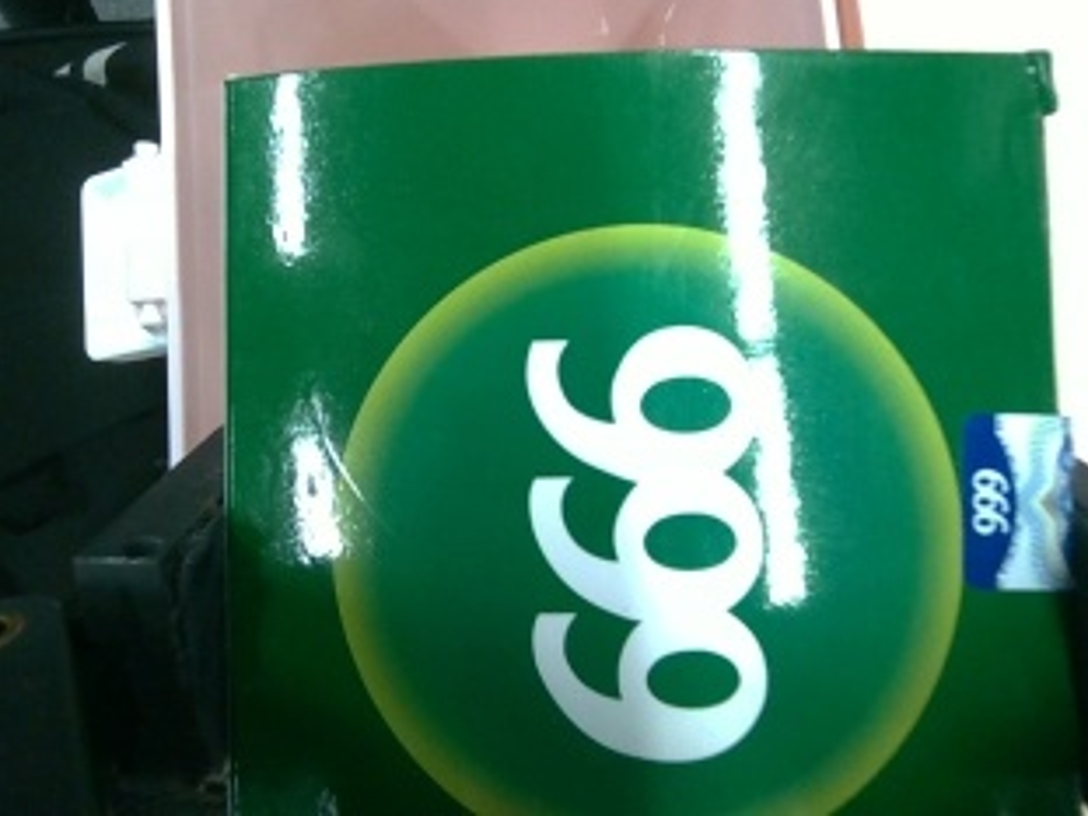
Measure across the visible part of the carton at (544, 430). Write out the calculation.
True size: about 7.5 cm
Edges: (229, 430), (1065, 430)
Apparent size = 1065 - 229 = 836 px
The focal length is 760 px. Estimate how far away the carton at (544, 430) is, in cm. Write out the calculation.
Distance from the camera = focal length * true size / apparent size = 760 * 7.5 / 836 = 6.8 cm
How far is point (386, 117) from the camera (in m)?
0.067
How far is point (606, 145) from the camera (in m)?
0.067
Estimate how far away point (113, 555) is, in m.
0.063
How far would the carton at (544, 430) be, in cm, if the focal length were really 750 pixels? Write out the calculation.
Distance from the camera = focal length * true size / apparent size = 750 * 7.5 / 836 = 6.7 cm
